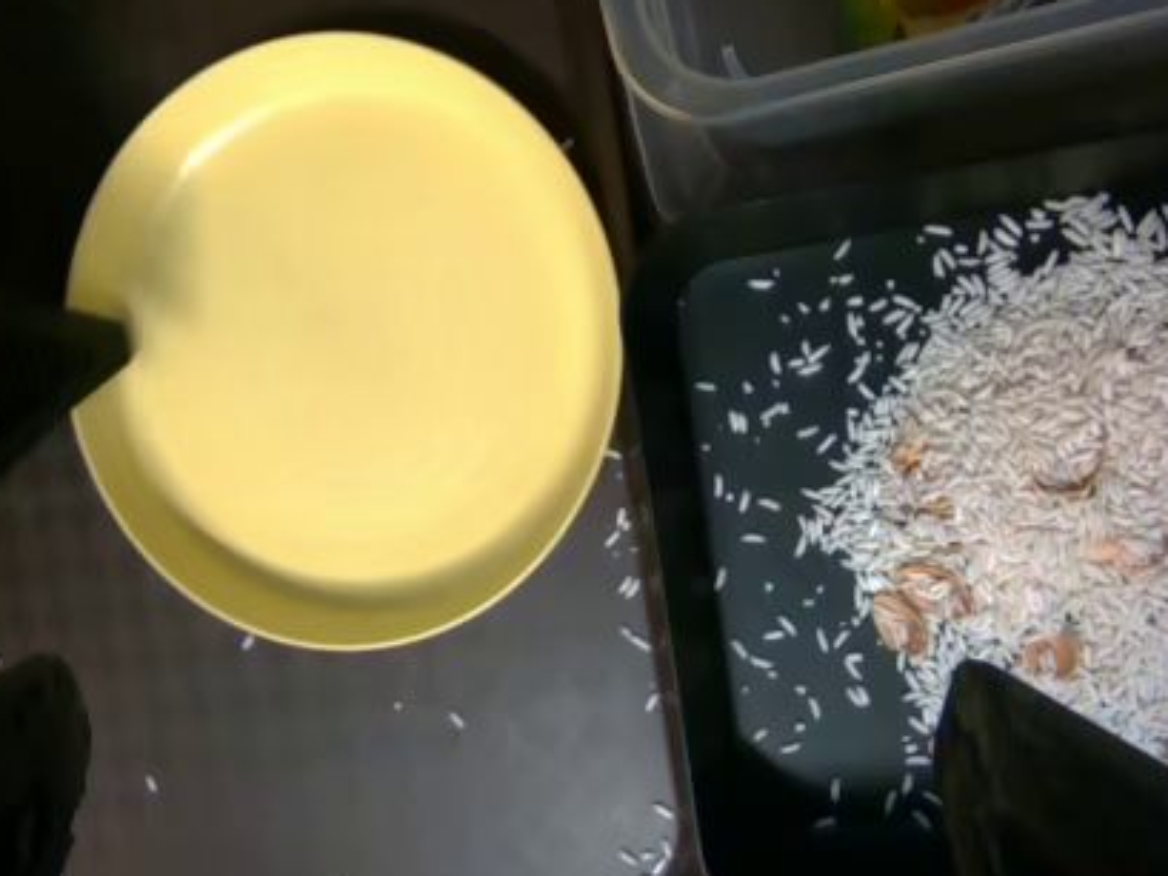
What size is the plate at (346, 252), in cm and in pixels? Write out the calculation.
True size: about 18.9 cm
Edges: (323, 34), (366, 646)
Size in the image = sqrt((366 - 323)^2 + (646 - 34)^2) = 614 px
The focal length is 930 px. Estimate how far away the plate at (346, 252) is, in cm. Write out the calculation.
Distance from the camera = focal length * true size / size in the image = 930 * 18.9 / 614 = 28.6 cm
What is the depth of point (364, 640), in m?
0.286
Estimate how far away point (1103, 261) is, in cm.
23.4
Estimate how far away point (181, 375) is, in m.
0.311
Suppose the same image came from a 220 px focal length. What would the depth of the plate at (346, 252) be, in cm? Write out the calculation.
Distance from the camera = focal length * true size / size in the image = 220 * 18.9 / 614 = 6.8 cm
